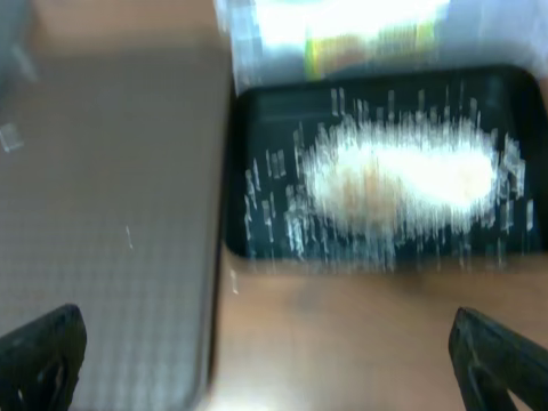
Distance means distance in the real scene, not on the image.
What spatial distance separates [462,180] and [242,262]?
21.3 cm

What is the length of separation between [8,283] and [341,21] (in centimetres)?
44.0

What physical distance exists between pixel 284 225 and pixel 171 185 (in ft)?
0.411

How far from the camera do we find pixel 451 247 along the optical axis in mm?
321

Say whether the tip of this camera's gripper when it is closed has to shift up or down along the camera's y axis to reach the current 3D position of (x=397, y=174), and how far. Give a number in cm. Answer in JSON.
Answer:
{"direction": "up", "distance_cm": 6.4}

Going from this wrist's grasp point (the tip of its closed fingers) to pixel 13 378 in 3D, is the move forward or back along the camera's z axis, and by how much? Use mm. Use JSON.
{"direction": "back", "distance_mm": 22}

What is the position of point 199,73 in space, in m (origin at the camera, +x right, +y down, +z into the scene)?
(-0.087, -0.153, 0.424)

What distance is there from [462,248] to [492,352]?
0.891 ft

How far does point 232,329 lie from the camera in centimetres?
32.4

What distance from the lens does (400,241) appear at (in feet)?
1.078

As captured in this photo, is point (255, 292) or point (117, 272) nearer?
point (255, 292)

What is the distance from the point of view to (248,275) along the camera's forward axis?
13.26 inches

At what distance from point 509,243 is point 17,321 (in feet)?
1.496

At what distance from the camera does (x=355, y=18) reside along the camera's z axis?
392 millimetres

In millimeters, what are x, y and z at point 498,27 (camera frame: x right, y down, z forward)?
(225, -178, 375)

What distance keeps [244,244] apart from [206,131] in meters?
0.134

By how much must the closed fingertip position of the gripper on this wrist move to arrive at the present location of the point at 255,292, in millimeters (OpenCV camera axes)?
(-14, 44, 236)

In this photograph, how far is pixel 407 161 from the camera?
0.352m

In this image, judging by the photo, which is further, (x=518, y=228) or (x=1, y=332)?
(x=1, y=332)

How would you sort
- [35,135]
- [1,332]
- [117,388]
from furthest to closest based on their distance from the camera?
[35,135]
[1,332]
[117,388]

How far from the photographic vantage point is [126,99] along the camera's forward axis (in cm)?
42.6

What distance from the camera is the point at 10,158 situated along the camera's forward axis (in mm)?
419

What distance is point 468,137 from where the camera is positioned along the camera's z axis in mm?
353

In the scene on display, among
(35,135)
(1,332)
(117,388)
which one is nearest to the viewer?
(117,388)

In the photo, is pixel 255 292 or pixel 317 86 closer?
pixel 255 292

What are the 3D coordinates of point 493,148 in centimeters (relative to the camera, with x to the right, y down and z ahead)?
(20.3, -5.2, 34.6)

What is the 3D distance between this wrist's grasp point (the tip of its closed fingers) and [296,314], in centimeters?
23.5
